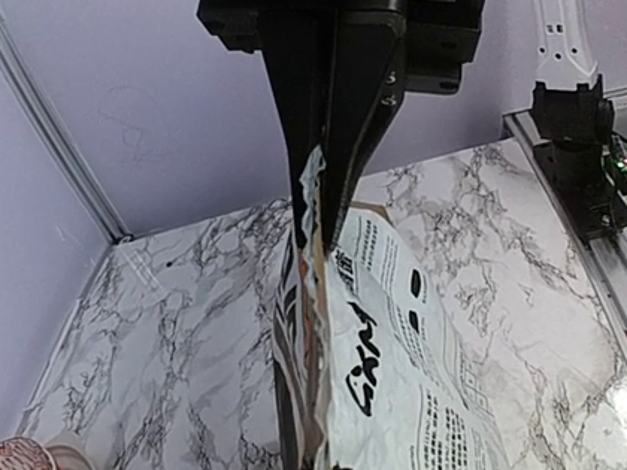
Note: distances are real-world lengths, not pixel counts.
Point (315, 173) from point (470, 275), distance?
402 mm or so.
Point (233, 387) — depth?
About 514 mm.
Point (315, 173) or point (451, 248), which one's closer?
Going with point (315, 173).
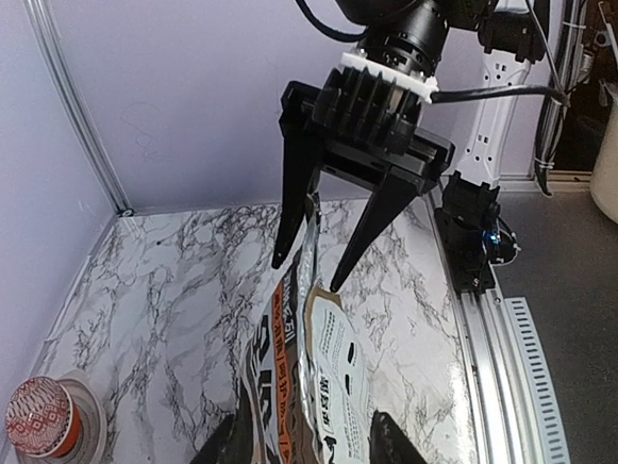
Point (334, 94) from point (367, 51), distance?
45 mm or so.
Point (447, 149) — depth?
About 187 mm.
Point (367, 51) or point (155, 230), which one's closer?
Going with point (367, 51).
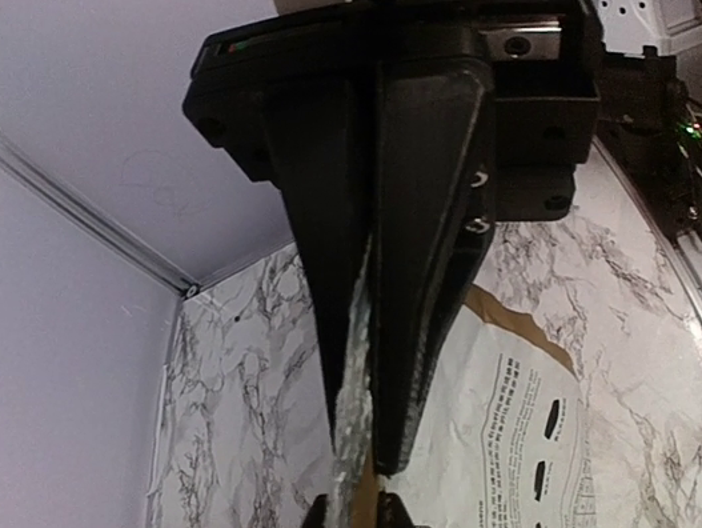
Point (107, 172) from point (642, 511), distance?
798 mm or so.
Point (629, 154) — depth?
About 387 mm.
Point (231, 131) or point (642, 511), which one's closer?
Going with point (231, 131).
